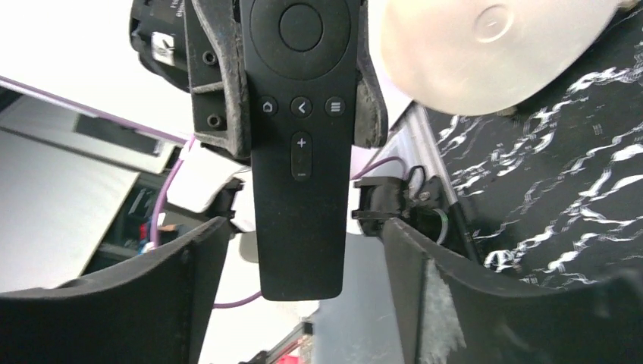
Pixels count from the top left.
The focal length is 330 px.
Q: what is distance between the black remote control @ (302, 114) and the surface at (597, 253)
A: About 33.3 cm.
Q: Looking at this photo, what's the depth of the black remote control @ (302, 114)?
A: About 11.6 cm.
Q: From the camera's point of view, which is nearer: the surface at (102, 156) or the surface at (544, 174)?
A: The surface at (544, 174).
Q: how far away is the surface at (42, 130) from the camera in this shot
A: About 280.3 cm.
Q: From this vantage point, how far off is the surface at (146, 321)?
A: About 7.9 cm.
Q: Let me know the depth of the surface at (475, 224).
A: About 44.6 cm.
